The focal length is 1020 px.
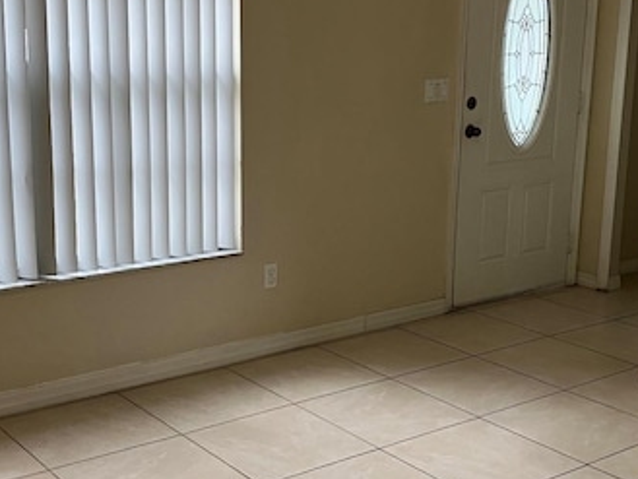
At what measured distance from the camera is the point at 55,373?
395 cm

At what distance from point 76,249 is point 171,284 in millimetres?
458

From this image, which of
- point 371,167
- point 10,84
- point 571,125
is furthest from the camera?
point 571,125

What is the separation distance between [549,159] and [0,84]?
3.08 m

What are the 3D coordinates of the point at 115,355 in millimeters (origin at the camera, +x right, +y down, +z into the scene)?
(-824, 471, 4105)

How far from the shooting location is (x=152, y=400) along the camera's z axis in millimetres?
4017

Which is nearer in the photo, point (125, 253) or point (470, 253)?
point (125, 253)

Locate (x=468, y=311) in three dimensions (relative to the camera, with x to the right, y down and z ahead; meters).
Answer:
(0.78, 0.38, 5.30)

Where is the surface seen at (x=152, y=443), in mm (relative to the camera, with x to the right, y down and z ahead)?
(-596, 728, 3619)

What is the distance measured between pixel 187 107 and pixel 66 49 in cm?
57

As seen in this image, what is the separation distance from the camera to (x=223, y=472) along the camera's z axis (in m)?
3.40

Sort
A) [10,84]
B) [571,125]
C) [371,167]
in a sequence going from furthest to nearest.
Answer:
[571,125]
[371,167]
[10,84]

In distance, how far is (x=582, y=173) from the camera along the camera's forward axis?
571 centimetres

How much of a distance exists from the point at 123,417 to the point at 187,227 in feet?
2.75

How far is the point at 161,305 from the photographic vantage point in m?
4.19

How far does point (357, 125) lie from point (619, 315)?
1775mm

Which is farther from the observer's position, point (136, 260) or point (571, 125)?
point (571, 125)

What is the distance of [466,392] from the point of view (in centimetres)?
416

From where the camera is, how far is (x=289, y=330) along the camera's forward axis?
4.64 meters

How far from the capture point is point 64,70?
3735mm

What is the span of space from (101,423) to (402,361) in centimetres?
140

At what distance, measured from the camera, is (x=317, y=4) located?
4.39 m

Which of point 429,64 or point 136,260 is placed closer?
point 136,260
